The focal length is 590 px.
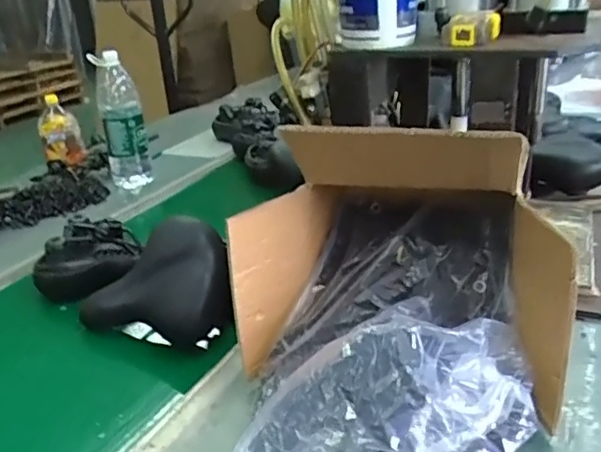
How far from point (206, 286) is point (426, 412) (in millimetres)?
429

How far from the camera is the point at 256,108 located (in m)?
1.770

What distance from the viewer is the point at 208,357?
90.5 cm

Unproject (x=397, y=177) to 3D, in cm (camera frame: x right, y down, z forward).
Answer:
(10.6, -5.3, 64.2)

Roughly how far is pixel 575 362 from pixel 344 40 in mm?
540

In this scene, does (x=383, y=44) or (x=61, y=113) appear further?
(x=61, y=113)

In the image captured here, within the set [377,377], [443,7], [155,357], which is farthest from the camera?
[155,357]

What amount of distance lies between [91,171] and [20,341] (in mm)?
746

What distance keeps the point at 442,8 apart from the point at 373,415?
1.871 feet

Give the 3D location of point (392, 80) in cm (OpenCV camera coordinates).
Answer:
(17.0, -26.8, 108.7)

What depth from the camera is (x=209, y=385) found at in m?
0.743

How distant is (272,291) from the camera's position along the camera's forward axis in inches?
28.03

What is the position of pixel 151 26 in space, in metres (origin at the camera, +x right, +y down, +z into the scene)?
(-0.663, -0.887, 2.618)

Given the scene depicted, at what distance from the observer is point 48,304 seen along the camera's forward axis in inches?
38.28

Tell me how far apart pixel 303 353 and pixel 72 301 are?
20.08 inches

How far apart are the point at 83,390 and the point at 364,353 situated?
0.562m

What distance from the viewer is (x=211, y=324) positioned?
952mm

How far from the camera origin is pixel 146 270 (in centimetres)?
84.6

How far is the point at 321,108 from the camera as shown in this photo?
0.875 m

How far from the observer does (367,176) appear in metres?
0.651

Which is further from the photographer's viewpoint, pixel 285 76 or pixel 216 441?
pixel 285 76

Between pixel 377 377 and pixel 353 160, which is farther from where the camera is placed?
pixel 353 160

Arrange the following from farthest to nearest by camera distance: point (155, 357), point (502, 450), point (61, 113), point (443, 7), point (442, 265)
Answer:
point (61, 113) > point (155, 357) > point (443, 7) > point (442, 265) > point (502, 450)
